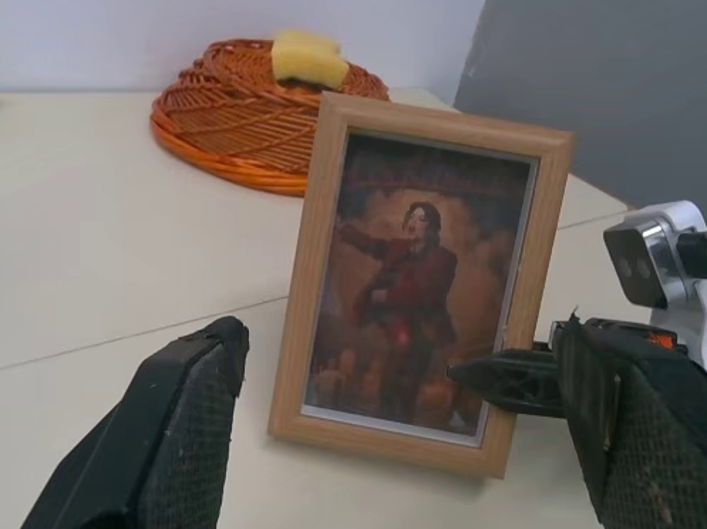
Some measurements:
Which one is more distant from the lens: the spot at (298,434) or the spot at (111,434)?
Answer:
Looks like the spot at (298,434).
Which one is more distant from the lens: the spot at (118,424) or the spot at (369,512)?
Answer:
Looks like the spot at (369,512).
Looking at this photo, what's the depth of the spot at (371,265) (cm)? A rough figure will do.
Answer:
26cm from the camera.
What's the range from the camera to the spot at (464,305) (cm)? A rough figure will do.
Answer:
About 26cm.
How far from the camera would you say the spot at (467,371) is (cm)? A rough figure will do.
Answer:
It's about 25cm away.
Can you estimate how far the spot at (371,265) is from the spot at (464,305) (cm)? A rough figure will do.
Answer:
roughly 5cm
Measure the spot at (467,371) to the spot at (369,512), straight line. Give it in cm. A rough figure will do.
Answer:
Just about 8cm.
